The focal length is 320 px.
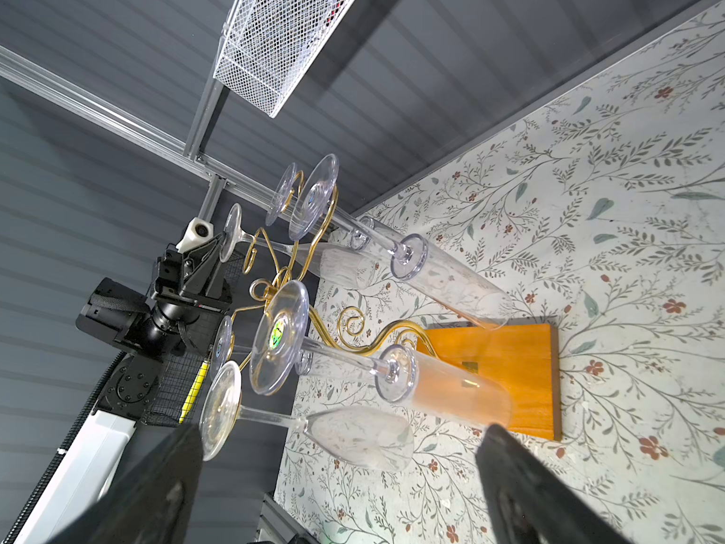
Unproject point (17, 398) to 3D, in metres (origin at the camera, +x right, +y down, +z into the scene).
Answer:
(-0.668, 0.229, 0.573)

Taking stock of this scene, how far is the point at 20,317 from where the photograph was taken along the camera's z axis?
59.2 centimetres

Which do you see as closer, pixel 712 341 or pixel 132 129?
pixel 712 341

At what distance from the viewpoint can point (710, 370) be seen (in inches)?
11.91

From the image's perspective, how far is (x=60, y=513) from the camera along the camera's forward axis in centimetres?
35.4

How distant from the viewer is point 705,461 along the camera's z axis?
289 mm

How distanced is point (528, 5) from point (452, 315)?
0.43 m

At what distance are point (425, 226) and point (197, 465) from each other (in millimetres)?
620

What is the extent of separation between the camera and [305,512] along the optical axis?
670mm

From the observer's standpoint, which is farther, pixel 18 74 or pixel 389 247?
pixel 18 74

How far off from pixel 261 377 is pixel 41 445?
28.40 inches

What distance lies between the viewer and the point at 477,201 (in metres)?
0.58

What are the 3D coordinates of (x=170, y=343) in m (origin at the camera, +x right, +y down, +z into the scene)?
(-0.278, 0.095, 0.441)

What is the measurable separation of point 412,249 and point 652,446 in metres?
0.28

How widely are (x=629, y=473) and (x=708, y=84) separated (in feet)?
1.29

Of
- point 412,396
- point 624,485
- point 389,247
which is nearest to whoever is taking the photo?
point 412,396

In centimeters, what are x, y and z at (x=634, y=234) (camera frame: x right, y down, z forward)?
(30.4, -4.1, 37.8)

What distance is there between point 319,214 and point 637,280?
14.02 inches

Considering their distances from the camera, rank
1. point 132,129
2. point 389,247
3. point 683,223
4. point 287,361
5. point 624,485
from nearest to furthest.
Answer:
point 287,361
point 389,247
point 624,485
point 683,223
point 132,129

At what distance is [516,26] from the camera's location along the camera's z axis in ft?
1.54

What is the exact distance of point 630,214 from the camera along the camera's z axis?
15.21 inches

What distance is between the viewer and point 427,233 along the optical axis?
65.7 cm

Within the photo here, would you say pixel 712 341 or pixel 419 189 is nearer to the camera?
pixel 712 341
